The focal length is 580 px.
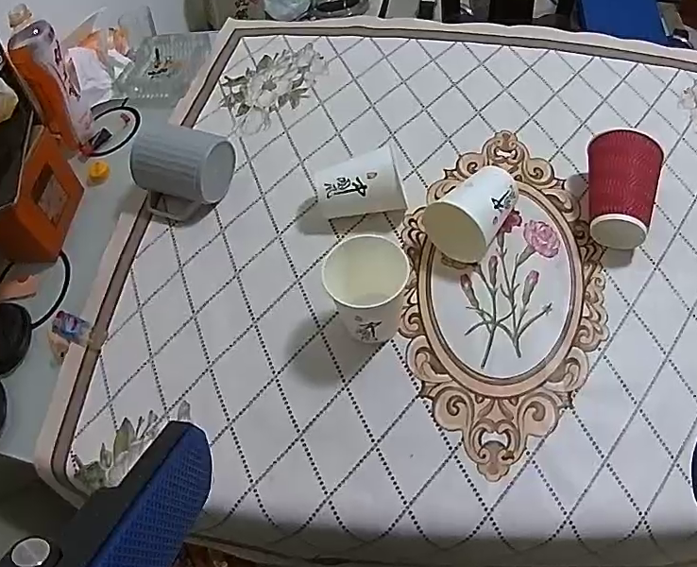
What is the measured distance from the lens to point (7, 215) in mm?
575

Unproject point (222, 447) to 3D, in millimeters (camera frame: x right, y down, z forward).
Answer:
(-118, 147, 509)

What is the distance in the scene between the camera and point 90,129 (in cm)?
74.6

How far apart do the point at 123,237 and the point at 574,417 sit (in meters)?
0.526

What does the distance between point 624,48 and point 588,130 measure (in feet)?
0.698

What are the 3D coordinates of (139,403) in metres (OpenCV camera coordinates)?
(-0.208, 0.117, 0.541)

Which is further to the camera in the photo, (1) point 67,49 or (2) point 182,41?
(2) point 182,41

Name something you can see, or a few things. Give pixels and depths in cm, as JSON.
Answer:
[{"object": "ribbed red cup", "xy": [622, 187], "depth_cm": 53.1}, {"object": "table", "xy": [644, 393], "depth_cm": 48.1}, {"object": "quilted tablecloth", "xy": [691, 355], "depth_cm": 49.3}]

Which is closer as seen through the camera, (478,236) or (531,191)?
(478,236)

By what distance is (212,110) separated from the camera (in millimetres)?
752

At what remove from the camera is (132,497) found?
0.094 m

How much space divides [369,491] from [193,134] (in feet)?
1.354

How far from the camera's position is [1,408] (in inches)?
21.53

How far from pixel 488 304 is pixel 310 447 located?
21.7cm

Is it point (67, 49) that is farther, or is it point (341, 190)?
point (67, 49)

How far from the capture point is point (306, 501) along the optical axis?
1.555 feet

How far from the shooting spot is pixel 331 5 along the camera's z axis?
136.5cm

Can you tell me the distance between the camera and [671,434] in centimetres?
45.7
